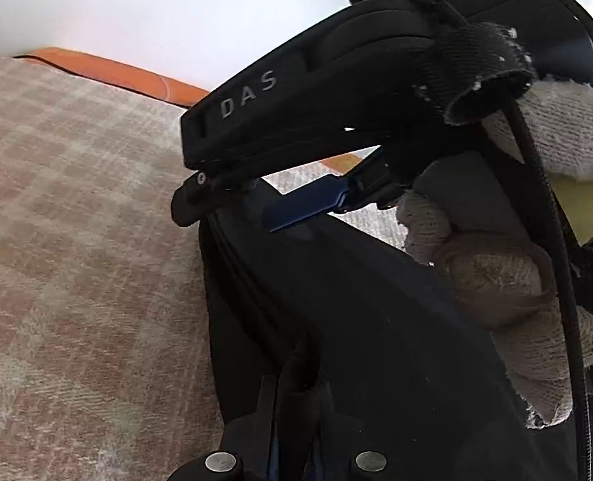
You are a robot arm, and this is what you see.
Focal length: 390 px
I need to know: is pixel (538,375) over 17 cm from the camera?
no

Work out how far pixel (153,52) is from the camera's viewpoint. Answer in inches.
around 15.4 in

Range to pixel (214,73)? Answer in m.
around 0.410 m

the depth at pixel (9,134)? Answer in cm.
around 20.5 cm

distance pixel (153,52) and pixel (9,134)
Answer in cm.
around 23.6 cm

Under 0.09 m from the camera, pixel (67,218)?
no

